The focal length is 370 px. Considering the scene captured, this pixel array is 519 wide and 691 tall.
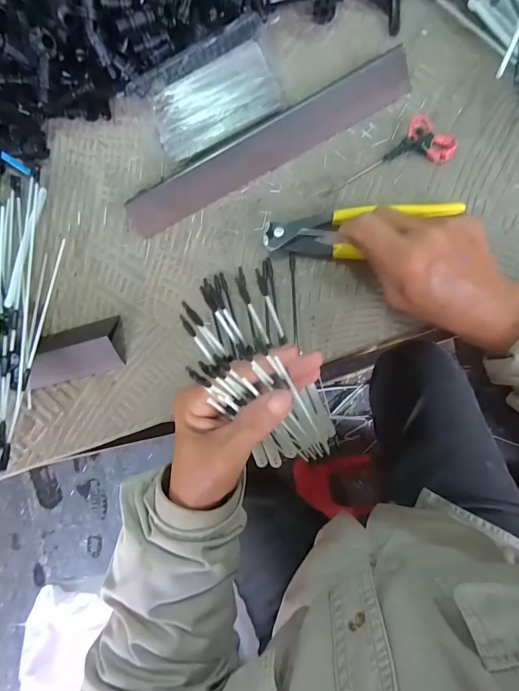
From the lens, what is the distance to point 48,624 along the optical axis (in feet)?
1.91

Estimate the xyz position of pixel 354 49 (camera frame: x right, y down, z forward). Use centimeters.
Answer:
(9.3, -29.0, 36.1)

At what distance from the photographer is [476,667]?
0.572 ft

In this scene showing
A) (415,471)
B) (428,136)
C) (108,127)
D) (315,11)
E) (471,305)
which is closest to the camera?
(471,305)

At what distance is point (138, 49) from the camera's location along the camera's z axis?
380 mm

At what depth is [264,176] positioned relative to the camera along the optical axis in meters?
0.35

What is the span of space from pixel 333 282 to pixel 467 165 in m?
0.15

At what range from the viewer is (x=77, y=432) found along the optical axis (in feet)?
1.15

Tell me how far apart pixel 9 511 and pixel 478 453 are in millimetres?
1489

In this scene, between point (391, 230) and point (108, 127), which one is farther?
point (108, 127)

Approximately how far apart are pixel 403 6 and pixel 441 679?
0.52m

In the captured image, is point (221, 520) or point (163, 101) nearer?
point (221, 520)

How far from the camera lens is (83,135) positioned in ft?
1.36

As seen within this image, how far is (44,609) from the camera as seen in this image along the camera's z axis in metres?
0.58

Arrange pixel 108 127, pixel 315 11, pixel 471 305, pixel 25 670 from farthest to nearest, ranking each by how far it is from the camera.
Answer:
pixel 25 670
pixel 108 127
pixel 315 11
pixel 471 305

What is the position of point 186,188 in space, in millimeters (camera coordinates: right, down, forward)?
(-68, -148, 350)

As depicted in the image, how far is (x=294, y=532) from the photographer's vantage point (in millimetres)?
484

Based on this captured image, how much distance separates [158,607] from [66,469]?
3.916ft

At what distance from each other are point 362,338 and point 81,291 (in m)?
0.28

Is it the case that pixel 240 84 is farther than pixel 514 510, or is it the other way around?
pixel 514 510

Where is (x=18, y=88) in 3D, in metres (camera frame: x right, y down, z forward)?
(-0.257, -0.274, 0.401)

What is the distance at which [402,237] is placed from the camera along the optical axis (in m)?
0.24

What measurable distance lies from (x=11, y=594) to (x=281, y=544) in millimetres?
1313
